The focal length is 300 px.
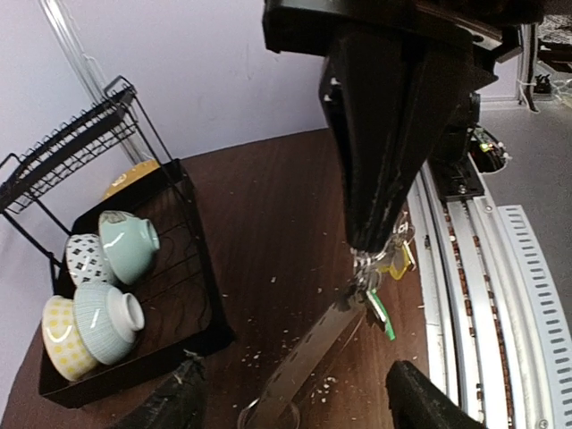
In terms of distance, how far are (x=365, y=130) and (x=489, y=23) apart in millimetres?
69

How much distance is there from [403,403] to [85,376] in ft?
1.34

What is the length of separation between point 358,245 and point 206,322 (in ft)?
0.98

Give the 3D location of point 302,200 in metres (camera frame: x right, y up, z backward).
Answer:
(0.013, 0.035, -0.469)

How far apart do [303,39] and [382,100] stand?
0.126ft

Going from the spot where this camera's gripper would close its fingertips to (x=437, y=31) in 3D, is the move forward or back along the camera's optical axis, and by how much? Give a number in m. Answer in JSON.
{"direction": "back", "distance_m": 0.017}

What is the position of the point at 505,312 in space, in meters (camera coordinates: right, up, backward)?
(0.224, -0.095, -0.256)

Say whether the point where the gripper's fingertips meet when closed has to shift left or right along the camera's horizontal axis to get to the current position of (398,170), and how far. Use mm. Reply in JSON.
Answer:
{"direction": "right", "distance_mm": 34}

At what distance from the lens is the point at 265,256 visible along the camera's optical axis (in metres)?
0.41

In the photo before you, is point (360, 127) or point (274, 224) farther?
point (274, 224)

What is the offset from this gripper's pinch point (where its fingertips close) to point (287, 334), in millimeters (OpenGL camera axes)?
(-9, -72, -227)

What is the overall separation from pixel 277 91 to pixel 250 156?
0.16 m

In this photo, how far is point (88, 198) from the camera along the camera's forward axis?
62.6 cm

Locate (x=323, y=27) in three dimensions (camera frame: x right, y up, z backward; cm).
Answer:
(0.9, 6.4, -8.4)

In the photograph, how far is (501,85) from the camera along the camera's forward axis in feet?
1.65

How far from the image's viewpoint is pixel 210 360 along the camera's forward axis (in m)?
0.32

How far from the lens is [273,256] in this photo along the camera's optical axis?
1.337ft

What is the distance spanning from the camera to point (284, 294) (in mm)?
359

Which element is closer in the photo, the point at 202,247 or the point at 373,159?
the point at 373,159

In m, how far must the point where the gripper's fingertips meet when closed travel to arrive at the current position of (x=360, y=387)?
0.21

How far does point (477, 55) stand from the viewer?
0.10 m

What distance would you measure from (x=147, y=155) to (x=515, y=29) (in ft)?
2.88

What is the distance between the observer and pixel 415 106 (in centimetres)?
8.6

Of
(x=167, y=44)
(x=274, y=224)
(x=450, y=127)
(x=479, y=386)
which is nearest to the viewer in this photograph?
(x=479, y=386)

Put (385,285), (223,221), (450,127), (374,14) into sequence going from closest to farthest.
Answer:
(374,14) < (385,285) < (450,127) < (223,221)

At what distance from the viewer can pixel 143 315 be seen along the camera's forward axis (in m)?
0.38

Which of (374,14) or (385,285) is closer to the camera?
(374,14)
